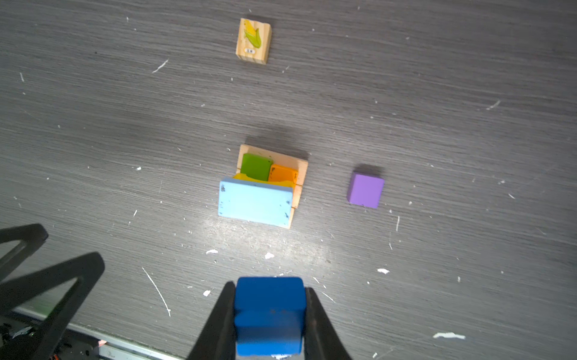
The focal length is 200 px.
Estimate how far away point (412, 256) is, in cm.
23.1
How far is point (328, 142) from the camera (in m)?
0.219
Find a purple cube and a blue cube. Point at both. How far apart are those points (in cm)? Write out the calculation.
Purple cube: pixel (365, 188), depth ≈ 20.9 cm
Blue cube: pixel (269, 299), depth ≈ 7.7 cm
Gap across the image ≈ 10.1 cm
Depth gap = 20.9 − 7.7 = 13.2 cm
Distance = √(gap across the image² + depth gap²) = √(10.1² + 13.2²) = 16.6 cm
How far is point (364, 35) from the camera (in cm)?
19.6
